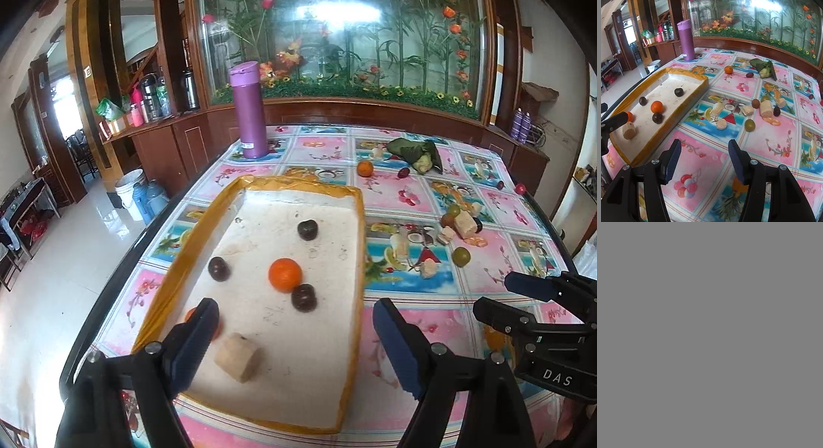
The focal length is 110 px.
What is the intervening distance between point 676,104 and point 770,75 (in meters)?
0.362

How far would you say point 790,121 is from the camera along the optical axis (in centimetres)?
22.0

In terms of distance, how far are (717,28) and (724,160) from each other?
1406mm

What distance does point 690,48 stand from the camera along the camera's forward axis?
0.446 meters

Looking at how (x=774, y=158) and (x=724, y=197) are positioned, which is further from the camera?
(x=774, y=158)

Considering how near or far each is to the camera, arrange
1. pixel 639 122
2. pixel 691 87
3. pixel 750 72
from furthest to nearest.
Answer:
pixel 750 72 → pixel 691 87 → pixel 639 122

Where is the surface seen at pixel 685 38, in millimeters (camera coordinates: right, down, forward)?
(-119, -347, 402)

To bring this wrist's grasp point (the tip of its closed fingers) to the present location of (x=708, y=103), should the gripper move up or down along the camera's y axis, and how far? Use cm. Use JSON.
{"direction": "up", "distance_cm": 6.1}

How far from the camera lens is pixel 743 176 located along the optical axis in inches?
2.59

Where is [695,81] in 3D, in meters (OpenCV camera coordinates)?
(-0.050, -0.092, 0.319)

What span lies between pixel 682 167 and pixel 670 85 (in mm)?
270

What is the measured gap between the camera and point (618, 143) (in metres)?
0.185

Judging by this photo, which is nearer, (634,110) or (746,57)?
(634,110)

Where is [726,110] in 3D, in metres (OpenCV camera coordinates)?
(0.035, -0.003, 0.253)

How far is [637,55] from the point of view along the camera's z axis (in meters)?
3.142

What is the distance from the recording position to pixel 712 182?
147 millimetres

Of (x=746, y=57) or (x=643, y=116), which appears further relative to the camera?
(x=746, y=57)

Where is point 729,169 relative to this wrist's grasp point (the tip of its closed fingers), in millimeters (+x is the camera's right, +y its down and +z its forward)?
(42, 61, 34)

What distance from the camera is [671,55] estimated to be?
4.484 ft

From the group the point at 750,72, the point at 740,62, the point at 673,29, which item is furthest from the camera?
the point at 673,29

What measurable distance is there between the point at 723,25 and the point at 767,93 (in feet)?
3.907

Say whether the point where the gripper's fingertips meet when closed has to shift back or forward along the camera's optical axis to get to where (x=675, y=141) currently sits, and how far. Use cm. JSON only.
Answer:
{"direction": "back", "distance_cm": 2.0}

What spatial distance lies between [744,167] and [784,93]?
1.094ft

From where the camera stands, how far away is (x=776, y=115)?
0.748 feet

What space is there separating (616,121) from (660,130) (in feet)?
0.313

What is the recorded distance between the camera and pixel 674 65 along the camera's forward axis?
1.514 ft

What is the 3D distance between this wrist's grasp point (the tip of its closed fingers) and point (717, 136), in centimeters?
8.3
